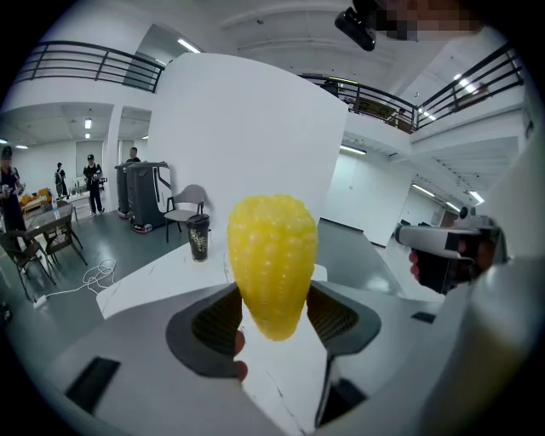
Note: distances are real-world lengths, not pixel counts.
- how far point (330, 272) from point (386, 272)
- 1.25 meters
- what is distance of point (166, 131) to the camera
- 1.74 meters
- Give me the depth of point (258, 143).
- 1.35 meters
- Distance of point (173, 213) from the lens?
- 1.47 meters
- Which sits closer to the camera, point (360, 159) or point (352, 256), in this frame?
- point (352, 256)
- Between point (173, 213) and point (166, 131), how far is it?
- 1.75 meters
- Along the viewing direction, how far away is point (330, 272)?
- 1.67 meters
